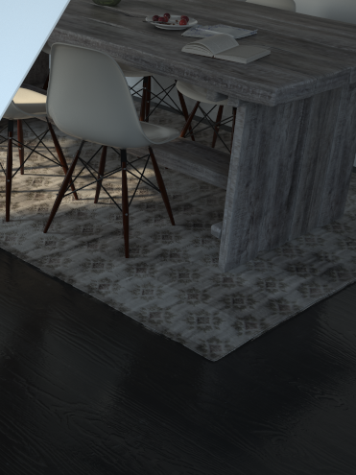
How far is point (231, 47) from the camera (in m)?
2.973
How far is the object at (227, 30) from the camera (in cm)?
329.3
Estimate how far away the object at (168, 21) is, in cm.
334.4
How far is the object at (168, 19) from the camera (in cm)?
335.3
